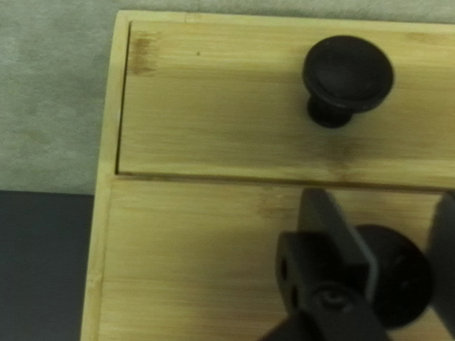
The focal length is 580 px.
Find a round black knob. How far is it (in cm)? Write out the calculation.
Pixel: (346, 73)
Edge pixels: (310, 95), (384, 53)
Size in the image = √((384 − 310)² + (95 − 53)²) = 85 px
Real size ≈ 2.8 cm
Distance from the camera = focal length × real size / size in the image = 580 × 2.8 / 85 = 19.1 cm
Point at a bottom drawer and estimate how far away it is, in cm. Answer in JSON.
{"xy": [183, 296], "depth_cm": 18.2}
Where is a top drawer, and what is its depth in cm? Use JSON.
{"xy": [216, 122], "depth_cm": 20.8}
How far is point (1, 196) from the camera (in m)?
0.449
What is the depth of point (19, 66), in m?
0.282
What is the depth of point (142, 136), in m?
0.206
